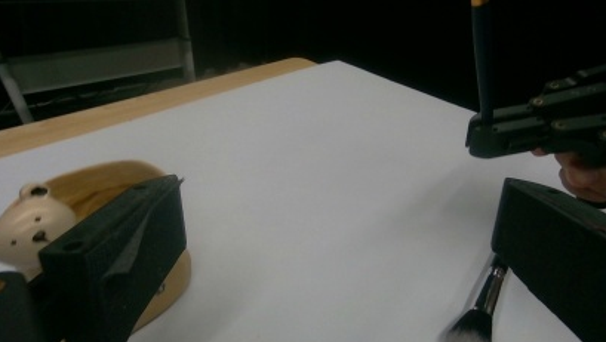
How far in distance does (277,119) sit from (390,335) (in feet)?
0.943

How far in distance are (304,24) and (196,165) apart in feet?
4.323

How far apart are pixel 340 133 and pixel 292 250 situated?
19.4cm

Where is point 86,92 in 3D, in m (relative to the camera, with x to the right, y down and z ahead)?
(-1.195, -0.434, 1.776)

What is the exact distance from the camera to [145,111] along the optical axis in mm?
434

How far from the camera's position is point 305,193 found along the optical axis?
30.6 cm

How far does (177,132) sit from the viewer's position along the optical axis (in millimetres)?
369

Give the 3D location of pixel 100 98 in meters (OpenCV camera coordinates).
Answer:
(-1.137, -0.407, 1.802)

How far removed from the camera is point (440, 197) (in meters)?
0.319

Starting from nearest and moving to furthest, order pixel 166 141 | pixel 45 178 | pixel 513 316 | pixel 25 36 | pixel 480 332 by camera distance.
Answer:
pixel 480 332
pixel 513 316
pixel 45 178
pixel 166 141
pixel 25 36

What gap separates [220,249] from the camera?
0.244m

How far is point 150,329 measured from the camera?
0.192 metres

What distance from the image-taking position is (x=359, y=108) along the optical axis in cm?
46.6

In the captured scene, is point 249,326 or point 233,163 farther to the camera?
point 233,163

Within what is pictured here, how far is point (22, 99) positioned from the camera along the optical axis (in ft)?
4.311

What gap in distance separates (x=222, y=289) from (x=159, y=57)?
1739 mm

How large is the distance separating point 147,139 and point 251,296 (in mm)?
225

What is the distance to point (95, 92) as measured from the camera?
179.4 centimetres

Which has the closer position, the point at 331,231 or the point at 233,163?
the point at 331,231

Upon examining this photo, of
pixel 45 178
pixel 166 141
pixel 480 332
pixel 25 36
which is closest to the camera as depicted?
pixel 480 332

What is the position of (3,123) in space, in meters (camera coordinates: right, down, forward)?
(-1.367, -0.216, 1.473)

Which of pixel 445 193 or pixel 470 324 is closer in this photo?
pixel 470 324

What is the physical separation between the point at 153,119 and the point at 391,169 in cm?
28.6
